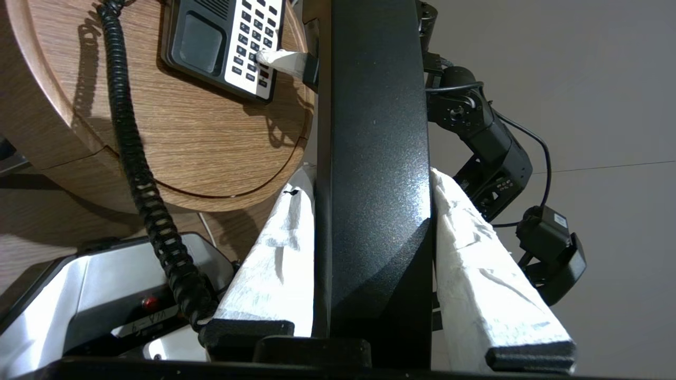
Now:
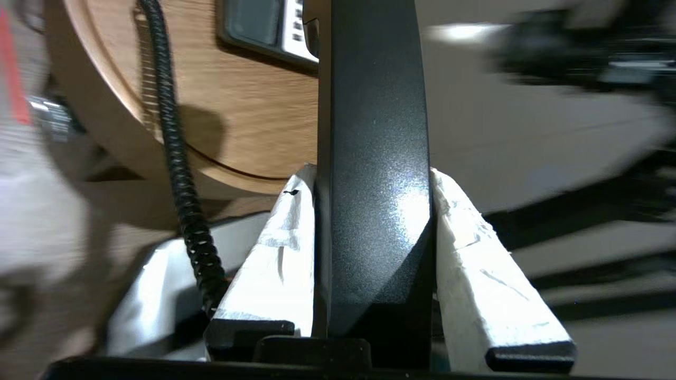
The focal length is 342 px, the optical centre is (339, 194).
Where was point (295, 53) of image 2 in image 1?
[234, 84]
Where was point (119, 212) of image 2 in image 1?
[10, 225]
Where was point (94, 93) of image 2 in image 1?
[20, 94]
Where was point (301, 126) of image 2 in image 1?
[233, 150]
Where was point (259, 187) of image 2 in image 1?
[186, 202]
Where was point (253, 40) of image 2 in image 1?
[195, 67]
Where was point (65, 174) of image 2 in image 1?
out of view
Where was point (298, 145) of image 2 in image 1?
[228, 167]
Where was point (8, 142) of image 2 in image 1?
out of view
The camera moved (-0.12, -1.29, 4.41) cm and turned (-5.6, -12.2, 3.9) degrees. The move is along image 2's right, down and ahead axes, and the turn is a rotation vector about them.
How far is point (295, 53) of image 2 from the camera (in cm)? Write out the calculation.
Same point in image 1: (234, 84)
Lens distortion: small
Without the rotation = (234, 84) rotated by (5.6, 12.2, -3.9) degrees = (299, 57)
Shift in x = 299 - 295 = 4 px, too small to triangulate
Estimated depth ≈ 40.0 cm
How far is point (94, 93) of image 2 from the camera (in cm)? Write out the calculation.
Same point in image 1: (20, 94)
Lens distortion: small
Without the rotation = (20, 94) rotated by (5.6, 12.2, -3.9) degrees = (123, 92)
Shift in x = 123 - 94 = 29 px
Pixels from centre = 123 - 339 = -216 px
Depth = (focal length * move right - pixels from centre * move ahead) / shift = (342 * (-0.12) - (-216) * 4.41) / 29 = (-41.04 - (-952.56)) / 29 = 911.52 / 29 = 31.4 cm
